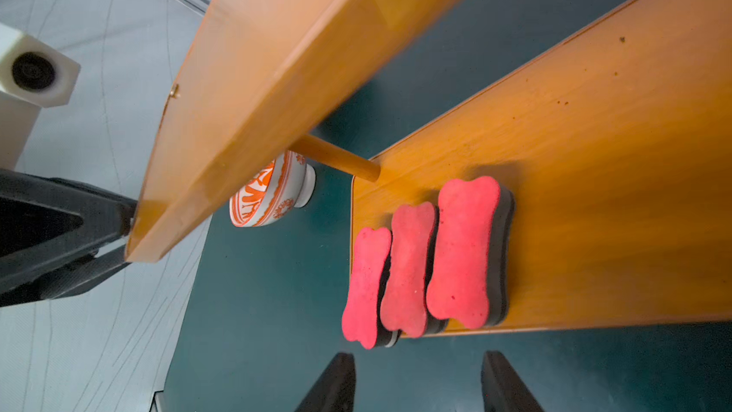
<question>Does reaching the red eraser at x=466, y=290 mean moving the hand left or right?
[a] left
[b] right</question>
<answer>[b]</answer>
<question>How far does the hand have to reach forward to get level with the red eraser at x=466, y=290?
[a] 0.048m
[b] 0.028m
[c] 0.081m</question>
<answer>[a]</answer>
